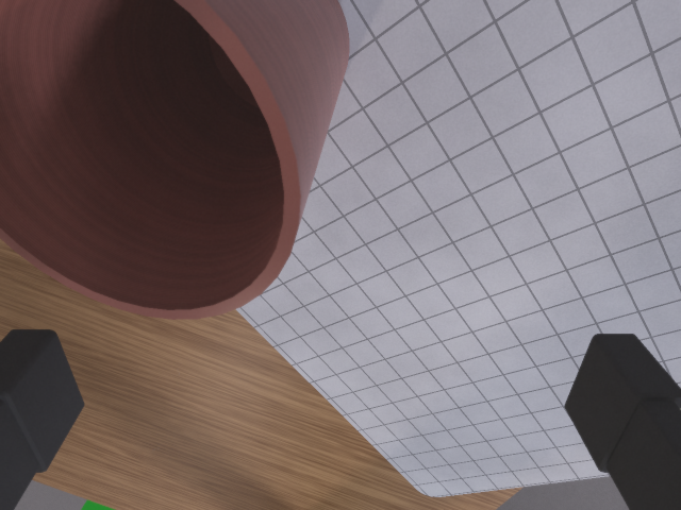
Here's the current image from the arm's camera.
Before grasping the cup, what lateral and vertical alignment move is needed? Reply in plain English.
Getting the TCP in line with the cup takes 51 mm left and 29 mm up.
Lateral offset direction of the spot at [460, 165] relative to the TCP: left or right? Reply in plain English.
Relative to the end effector, the spot at [460, 165] falls on the right.
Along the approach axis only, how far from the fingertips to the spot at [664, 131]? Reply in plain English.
For the fingertips to be even with the spot at [664, 131], the arm must advance 82 mm.
